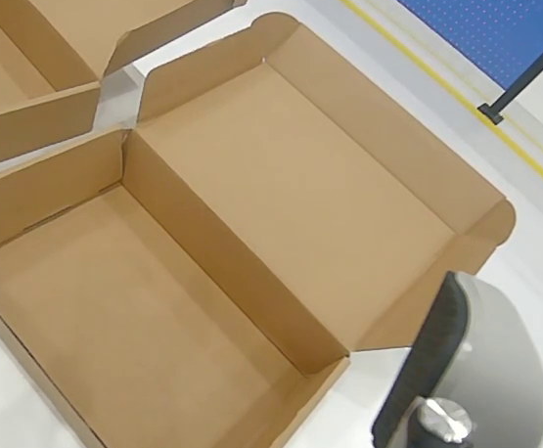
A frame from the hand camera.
Question: Checking: how far is point (x=206, y=102) from my camera right now, in centimeters? Round it.
Answer: 54 cm

Question: Checking: how far is point (x=300, y=203) from my camera right now, in centimeters? Round it.
Answer: 50 cm

Question: Checking: how far is point (x=67, y=191) from my camera right now, in centimeters? Round it.
Answer: 45 cm

Question: Checking: how far is point (x=339, y=197) from my camera right now, in centimeters? Round it.
Answer: 53 cm

Question: Checking: how far is point (x=523, y=10) from my camera right now, in centimeters? Round it.
Answer: 261 cm

Question: Checking: how far is point (x=209, y=418) from my camera right now, in centimeters? Round it.
Answer: 40 cm

